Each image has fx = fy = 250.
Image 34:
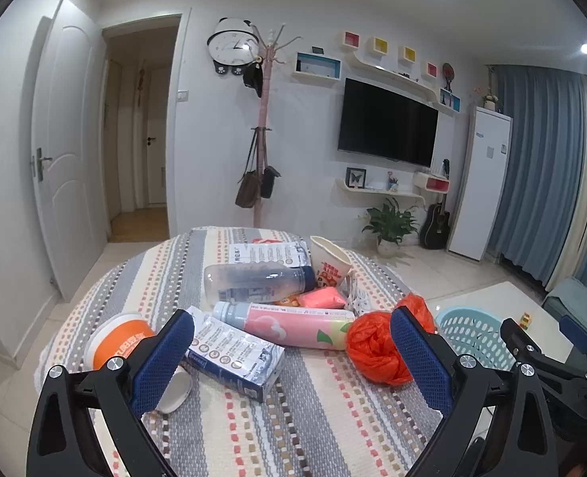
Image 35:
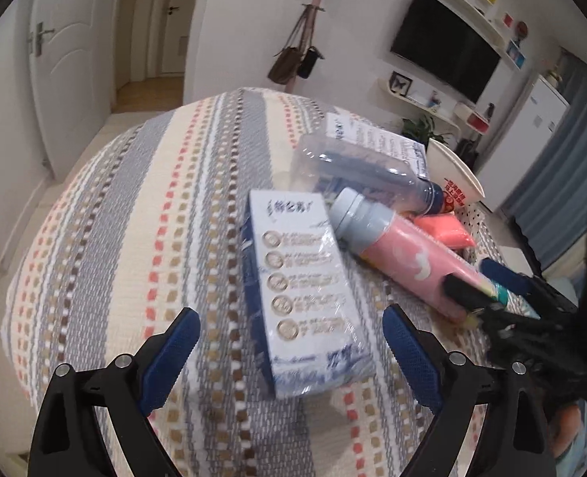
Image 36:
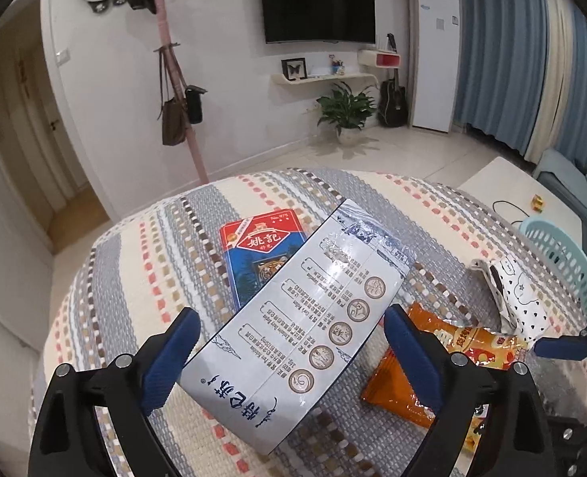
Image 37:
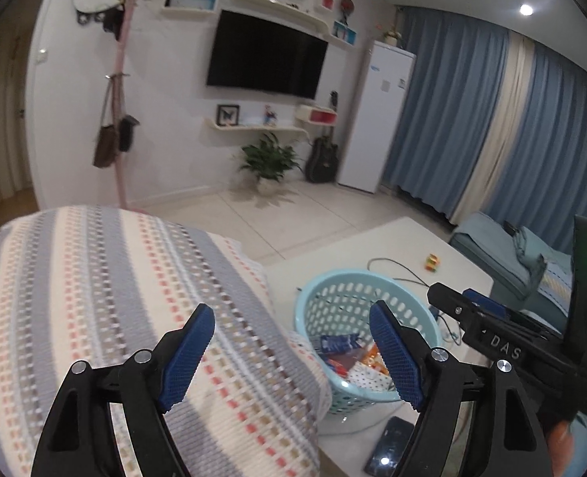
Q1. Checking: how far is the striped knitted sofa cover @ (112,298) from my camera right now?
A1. 8.2 inches.

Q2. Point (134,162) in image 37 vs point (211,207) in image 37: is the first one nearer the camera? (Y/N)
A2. Y.

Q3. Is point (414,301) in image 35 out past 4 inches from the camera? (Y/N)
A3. Y.

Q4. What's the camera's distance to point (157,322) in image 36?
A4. 5.9 inches.

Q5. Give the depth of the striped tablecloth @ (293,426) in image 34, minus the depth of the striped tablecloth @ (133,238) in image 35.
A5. 1.1 inches.

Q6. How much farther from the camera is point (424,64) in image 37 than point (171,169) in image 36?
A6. 19.6 inches.

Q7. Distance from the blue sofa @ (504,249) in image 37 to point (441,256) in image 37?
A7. 29.7 inches.

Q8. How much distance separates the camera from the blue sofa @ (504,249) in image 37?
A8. 49.5 inches.

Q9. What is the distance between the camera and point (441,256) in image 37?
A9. 42.4 inches.

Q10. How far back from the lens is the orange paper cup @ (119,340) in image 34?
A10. 7.6 inches.

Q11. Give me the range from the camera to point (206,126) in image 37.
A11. 64.4 inches.

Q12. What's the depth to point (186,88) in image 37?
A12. 53.8 inches.

